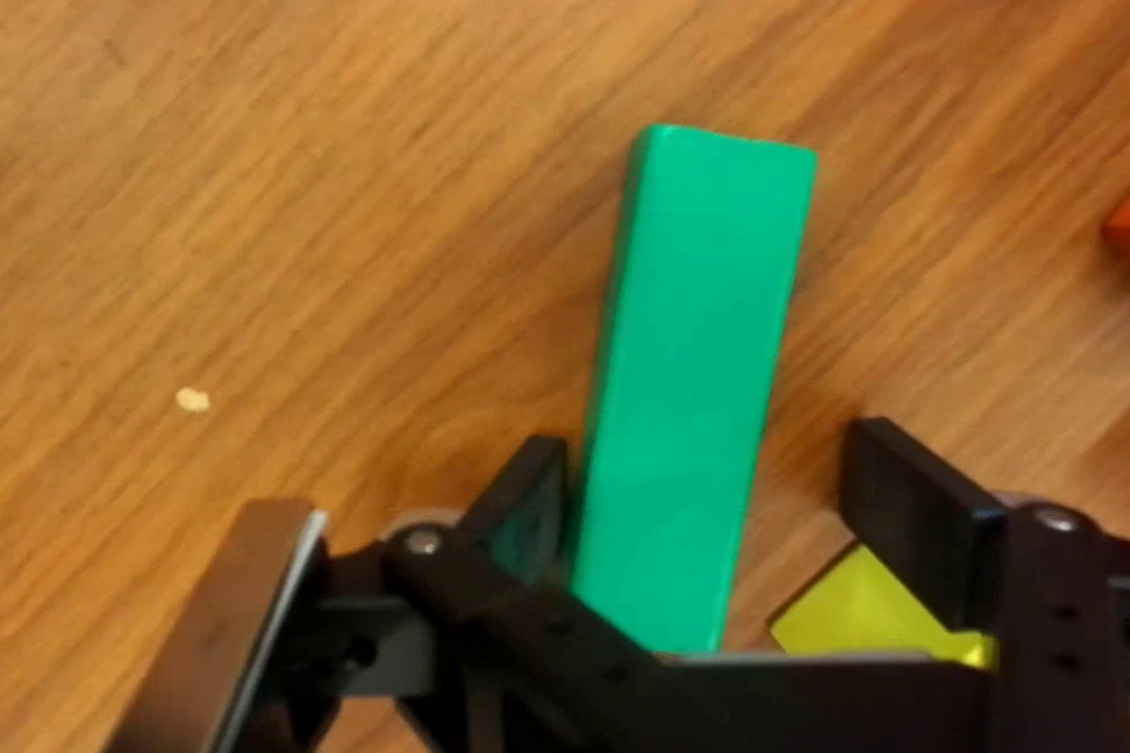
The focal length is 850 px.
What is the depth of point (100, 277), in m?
0.162
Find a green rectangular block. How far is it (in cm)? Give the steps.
Pixel: (694, 372)
Opposite edges: (594, 372), (766, 406)
Size in pixels = √((766 − 594)² + (406 − 372)²) = 175 px
Physical size ≈ 3.3 cm
Depth = focal length × physical size ÷ size in pixels = 850 × 3.3 ÷ 175 = 16.0 cm
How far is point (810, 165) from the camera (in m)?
0.152
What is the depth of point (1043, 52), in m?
0.171
